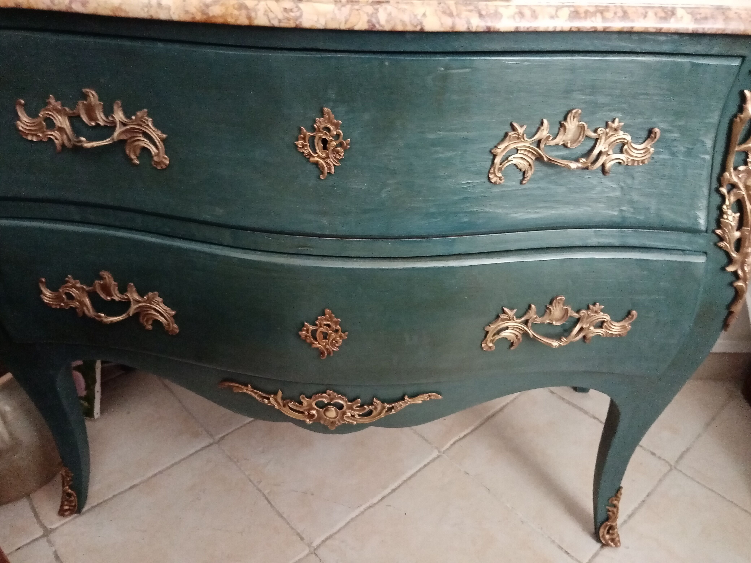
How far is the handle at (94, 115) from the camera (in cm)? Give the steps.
Opposite edges: (17, 110), (165, 136)
Real span: about 17.4 cm
Span in pixels = sqrt((165 - 17)^2 + (136 - 110)^2) = 150 px
Focal length: about 560 px
Distance = focal length * real span / span in pixels = 560 * 17.4 / 150 = 65.0 cm
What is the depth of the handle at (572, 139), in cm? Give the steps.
Opposite edges: (491, 152), (659, 135)
Real span: about 18.9 cm
Span in pixels = sqrt((659 - 491)^2 + (152 - 135)^2) = 169 px
Distance = focal length * real span / span in pixels = 560 * 18.9 / 169 = 62.6 cm
